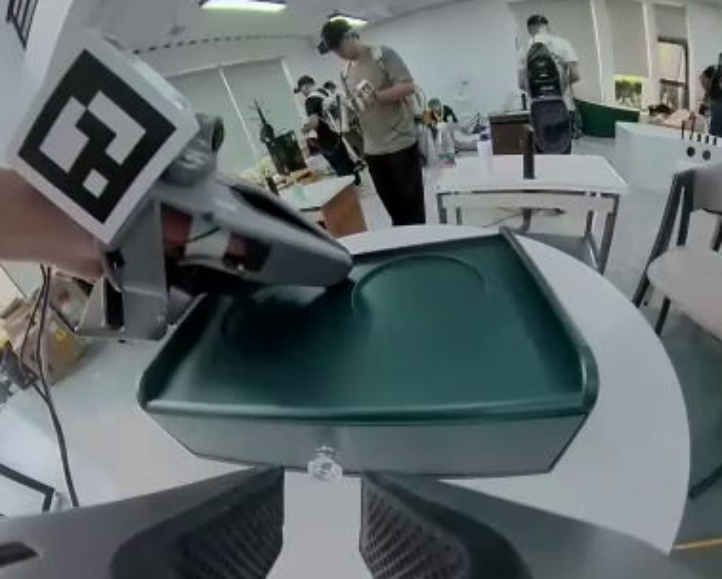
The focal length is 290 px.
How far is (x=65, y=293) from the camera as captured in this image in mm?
2009

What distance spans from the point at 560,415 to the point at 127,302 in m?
0.222

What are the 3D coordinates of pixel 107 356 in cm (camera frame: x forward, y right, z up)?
(181.8, -209.9, -50.5)

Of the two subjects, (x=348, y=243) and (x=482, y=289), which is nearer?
(x=482, y=289)

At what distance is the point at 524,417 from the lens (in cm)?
10.1

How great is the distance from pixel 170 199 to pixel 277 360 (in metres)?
0.100

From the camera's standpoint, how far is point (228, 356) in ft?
0.552

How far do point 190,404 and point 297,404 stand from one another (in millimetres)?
72

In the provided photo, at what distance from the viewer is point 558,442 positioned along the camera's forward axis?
106mm

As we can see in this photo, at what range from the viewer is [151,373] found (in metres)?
0.158

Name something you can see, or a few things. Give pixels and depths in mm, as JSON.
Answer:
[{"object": "green box", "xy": [386, 352], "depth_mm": 144}]

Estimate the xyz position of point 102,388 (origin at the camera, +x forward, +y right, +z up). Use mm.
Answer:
(1482, -1829, -661)

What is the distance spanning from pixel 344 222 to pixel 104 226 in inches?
62.35

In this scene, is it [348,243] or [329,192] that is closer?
[348,243]

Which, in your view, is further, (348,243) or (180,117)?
(348,243)

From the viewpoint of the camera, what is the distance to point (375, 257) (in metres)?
0.217

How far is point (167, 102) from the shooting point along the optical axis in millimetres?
84

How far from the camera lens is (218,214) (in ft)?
0.407
